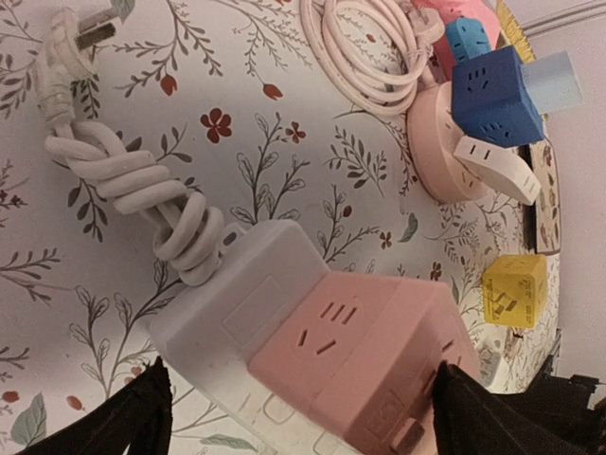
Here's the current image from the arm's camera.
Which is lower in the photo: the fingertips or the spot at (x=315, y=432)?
the spot at (x=315, y=432)
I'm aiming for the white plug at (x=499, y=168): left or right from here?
right
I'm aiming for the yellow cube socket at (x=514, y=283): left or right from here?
right
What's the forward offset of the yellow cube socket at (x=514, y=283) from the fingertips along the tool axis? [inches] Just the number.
6.0
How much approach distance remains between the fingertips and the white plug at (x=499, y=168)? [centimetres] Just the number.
11.0
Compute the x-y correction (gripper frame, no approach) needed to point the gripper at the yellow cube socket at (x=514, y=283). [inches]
right: 8.2; down: 3.1
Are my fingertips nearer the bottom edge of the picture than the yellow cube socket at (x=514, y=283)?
yes
